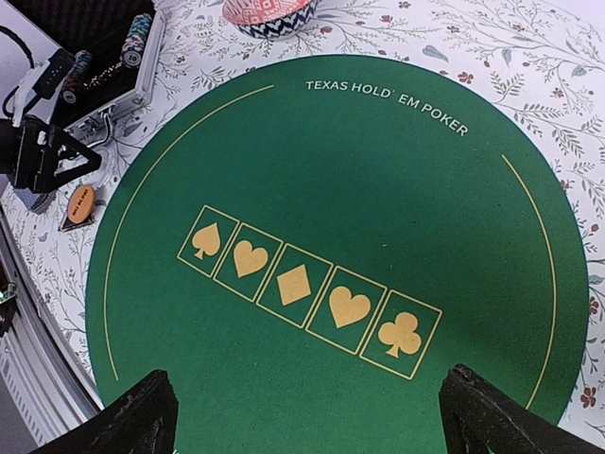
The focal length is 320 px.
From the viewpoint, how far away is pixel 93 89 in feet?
1.35

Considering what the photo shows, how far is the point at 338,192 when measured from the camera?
10.36 inches

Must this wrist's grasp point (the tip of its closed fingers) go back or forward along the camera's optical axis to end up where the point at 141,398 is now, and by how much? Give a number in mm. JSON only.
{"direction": "back", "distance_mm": 19}

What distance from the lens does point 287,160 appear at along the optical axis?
28.5 cm

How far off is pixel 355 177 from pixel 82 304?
1.051 feet

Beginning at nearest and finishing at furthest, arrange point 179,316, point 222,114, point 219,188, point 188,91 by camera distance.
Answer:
point 179,316 < point 219,188 < point 222,114 < point 188,91

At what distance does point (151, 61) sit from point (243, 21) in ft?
0.48

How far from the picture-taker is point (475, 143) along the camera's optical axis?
0.815 feet

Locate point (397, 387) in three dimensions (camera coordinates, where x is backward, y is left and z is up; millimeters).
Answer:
(-206, -67, -117)

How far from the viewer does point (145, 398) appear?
76 mm

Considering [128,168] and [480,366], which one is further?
[128,168]

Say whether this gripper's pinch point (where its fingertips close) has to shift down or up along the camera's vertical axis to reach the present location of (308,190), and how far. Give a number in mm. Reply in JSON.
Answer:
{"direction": "up", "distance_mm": 81}

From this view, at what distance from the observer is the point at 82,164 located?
28.8 cm

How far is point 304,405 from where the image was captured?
21.6 cm

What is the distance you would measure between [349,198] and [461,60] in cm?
20.0

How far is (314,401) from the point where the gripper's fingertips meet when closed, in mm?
146

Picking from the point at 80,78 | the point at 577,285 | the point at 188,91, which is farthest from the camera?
the point at 80,78

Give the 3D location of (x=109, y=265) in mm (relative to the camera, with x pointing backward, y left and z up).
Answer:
(-299, 208, -43)

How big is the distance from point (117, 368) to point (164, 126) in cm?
27.0

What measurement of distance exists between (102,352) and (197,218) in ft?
0.57

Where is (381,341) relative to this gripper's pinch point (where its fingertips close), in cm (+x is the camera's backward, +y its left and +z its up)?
(-12.6, -5.5, -3.2)

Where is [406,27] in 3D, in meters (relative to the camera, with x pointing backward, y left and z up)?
(-0.311, -0.117, 0.226)

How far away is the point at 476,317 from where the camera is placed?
0.681ft

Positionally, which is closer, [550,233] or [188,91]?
[550,233]

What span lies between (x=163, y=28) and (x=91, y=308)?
1.397 feet

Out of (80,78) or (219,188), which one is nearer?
(219,188)

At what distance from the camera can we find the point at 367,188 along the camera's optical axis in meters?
0.26
